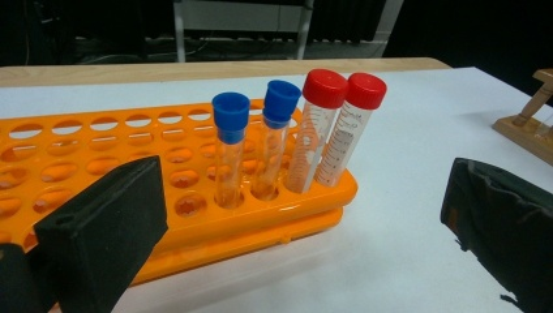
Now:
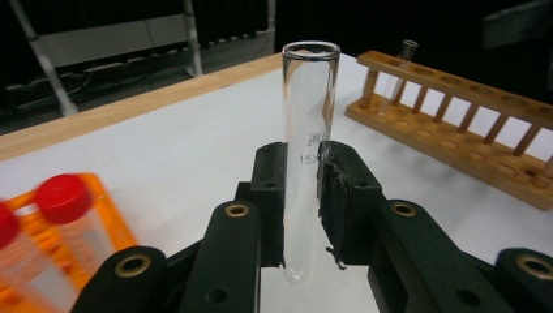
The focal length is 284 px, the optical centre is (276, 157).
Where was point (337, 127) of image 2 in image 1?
[479, 136]
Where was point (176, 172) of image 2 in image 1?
hidden
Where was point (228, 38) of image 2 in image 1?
[332, 40]
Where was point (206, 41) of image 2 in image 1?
[311, 37]
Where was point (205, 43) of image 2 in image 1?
[309, 40]
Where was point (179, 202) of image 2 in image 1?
hidden
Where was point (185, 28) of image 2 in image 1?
[300, 20]
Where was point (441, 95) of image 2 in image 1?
out of view
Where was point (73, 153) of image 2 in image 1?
[246, 88]
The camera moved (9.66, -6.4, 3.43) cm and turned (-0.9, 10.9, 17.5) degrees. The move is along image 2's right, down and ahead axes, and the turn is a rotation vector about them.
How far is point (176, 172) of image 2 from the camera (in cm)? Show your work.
In image 1: hidden, so can't triangulate
Estimated depth ≈ 30.0 cm
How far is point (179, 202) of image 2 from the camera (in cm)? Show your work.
In image 1: hidden, so can't triangulate
Estimated depth ≈ 26.9 cm
